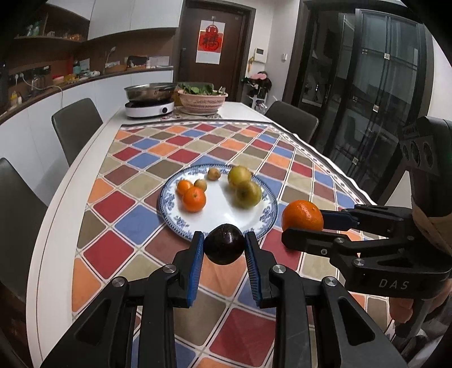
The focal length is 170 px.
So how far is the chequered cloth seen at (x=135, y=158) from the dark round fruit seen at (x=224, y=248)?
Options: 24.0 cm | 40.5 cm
40.5 cm
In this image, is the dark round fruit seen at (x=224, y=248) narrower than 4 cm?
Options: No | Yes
Yes
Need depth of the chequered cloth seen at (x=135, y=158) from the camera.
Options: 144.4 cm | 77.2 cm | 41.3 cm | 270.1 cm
41.3 cm
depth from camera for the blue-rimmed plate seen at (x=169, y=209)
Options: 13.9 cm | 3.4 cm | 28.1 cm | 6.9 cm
28.1 cm
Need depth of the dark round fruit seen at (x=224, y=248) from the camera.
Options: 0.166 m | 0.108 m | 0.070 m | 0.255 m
0.108 m
